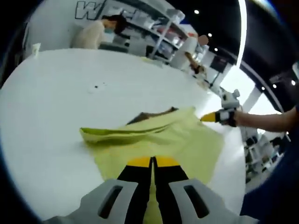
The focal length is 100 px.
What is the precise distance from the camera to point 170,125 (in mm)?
238

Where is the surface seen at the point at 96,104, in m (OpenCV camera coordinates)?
(-0.124, -0.018, 0.197)

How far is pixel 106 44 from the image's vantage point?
1379 mm

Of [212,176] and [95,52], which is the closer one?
[212,176]

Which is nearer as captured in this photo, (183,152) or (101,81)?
(183,152)

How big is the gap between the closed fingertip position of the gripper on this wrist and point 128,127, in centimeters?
6.8

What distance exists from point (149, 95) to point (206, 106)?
458mm

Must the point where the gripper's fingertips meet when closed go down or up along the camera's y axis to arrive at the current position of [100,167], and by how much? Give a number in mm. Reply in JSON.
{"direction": "down", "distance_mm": 27}

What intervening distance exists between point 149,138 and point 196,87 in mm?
952

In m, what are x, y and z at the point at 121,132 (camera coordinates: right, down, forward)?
(-0.050, 0.033, 0.157)

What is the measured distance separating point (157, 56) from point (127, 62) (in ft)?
6.948

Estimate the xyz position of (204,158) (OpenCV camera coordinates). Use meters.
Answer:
(0.130, 0.115, 0.203)

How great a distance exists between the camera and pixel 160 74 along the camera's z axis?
2.136ft

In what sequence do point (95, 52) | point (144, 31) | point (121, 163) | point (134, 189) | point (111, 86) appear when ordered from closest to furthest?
1. point (134, 189)
2. point (121, 163)
3. point (111, 86)
4. point (95, 52)
5. point (144, 31)

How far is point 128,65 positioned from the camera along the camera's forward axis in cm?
50.5

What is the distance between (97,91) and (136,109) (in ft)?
0.383

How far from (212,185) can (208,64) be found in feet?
19.940

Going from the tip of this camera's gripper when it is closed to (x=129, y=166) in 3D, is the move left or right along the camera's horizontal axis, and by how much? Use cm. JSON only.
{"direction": "left", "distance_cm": 1.8}

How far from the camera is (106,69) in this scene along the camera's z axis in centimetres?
36.1

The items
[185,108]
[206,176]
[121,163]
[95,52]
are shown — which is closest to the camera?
[121,163]

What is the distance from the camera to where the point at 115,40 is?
184.6cm

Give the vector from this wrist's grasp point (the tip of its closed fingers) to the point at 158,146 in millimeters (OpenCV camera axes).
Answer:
(15, 15, 58)

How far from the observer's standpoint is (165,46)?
281.0 centimetres

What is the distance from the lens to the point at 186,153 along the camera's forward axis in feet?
0.637

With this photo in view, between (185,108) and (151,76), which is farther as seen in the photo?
(151,76)

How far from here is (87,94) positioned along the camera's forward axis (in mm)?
205

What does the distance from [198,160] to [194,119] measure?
167mm
